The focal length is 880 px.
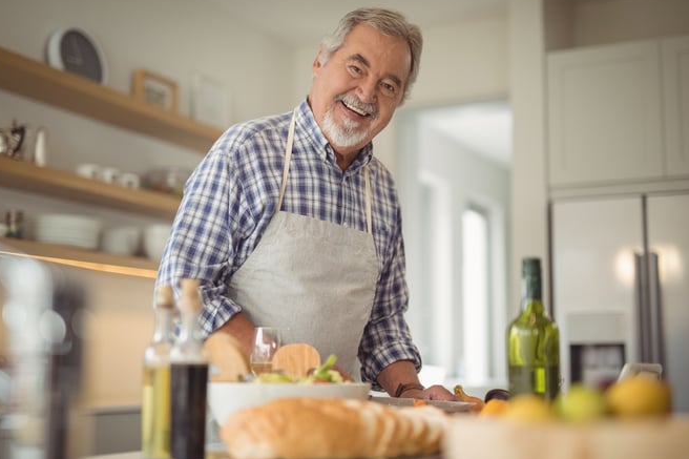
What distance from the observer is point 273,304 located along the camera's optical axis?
1.83 metres

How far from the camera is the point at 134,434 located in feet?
11.0

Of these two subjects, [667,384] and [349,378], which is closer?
[667,384]

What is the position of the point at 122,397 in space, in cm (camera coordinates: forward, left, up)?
(392, 99, -75)

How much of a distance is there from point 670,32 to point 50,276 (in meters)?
4.48

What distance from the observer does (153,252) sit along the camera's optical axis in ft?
12.8

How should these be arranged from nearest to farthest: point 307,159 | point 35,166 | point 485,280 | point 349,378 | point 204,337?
point 349,378, point 204,337, point 307,159, point 35,166, point 485,280

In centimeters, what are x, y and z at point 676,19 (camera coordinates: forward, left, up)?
(461, -174, 110)

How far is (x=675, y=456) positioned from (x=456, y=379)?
594 cm

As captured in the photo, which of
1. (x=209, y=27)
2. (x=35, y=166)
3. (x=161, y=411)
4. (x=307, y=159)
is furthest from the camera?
(x=209, y=27)

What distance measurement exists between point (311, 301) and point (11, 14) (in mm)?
2396

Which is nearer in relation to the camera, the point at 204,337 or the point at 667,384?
the point at 667,384

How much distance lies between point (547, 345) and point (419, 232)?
411 centimetres

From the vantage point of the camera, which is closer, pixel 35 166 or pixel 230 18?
pixel 35 166

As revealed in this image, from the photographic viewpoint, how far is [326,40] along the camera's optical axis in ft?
6.83

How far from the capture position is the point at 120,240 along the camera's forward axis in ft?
12.3

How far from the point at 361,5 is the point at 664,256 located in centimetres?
210

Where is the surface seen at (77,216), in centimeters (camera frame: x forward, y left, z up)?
(357, 108, 5)

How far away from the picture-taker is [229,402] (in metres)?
1.12

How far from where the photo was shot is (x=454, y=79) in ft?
16.6

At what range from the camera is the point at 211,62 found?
482cm

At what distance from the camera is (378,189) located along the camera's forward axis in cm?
216

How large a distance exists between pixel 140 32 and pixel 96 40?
0.34m
